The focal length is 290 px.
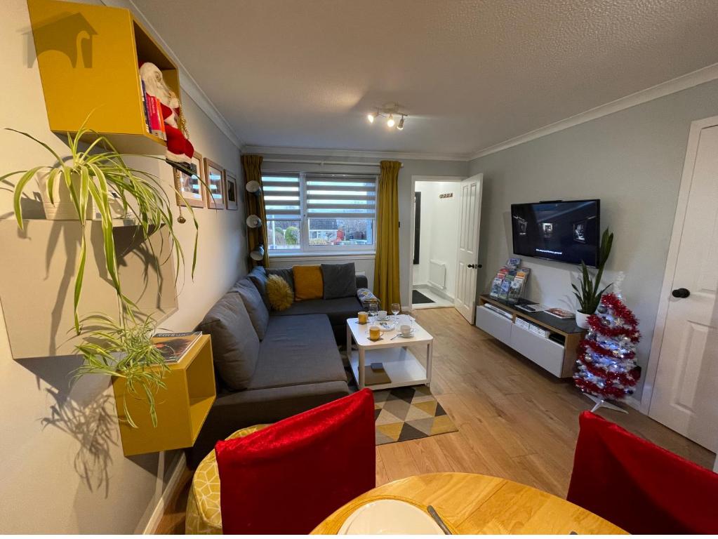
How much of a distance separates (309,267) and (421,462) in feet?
8.61

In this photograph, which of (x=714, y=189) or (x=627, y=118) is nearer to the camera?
(x=714, y=189)

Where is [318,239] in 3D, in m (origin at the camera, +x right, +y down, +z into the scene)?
(-0.62, -0.46, 4.44)

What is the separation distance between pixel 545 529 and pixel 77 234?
1404mm

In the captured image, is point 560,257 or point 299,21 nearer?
point 299,21

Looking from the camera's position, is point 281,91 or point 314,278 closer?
point 281,91

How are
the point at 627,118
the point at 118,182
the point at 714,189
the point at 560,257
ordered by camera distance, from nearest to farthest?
the point at 118,182 < the point at 714,189 < the point at 627,118 < the point at 560,257

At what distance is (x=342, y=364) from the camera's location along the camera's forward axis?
216cm

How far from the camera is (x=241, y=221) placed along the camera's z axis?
12.4ft

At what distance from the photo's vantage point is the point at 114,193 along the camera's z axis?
2.90 feet

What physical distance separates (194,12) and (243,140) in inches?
93.2

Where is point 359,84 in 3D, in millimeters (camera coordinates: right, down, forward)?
(5, -1304, 2018)

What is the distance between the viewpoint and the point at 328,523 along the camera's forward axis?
716mm

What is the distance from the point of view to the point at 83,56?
807 millimetres

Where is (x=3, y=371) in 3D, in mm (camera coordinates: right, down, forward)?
(-878, 252, 708)

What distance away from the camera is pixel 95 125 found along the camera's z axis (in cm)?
83

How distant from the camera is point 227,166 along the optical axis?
10.0ft

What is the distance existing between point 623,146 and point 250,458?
322 cm

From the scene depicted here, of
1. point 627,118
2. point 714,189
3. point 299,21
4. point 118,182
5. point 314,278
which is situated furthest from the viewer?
point 314,278

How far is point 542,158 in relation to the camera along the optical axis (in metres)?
3.06

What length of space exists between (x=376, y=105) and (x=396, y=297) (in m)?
2.77

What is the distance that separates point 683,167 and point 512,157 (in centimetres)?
176

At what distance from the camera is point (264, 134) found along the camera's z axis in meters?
3.29
